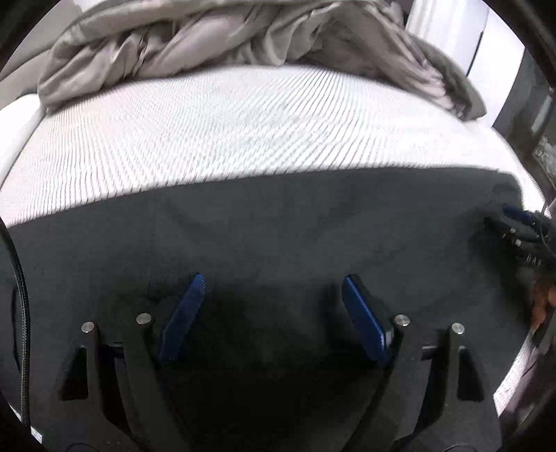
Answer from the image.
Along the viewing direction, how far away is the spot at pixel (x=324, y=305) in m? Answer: 0.130 meters
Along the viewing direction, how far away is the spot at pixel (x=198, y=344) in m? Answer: 0.109 meters
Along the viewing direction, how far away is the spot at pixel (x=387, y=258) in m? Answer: 0.153 meters
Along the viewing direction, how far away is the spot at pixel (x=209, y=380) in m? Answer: 0.095 meters
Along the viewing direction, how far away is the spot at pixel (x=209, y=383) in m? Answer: 0.094 meters
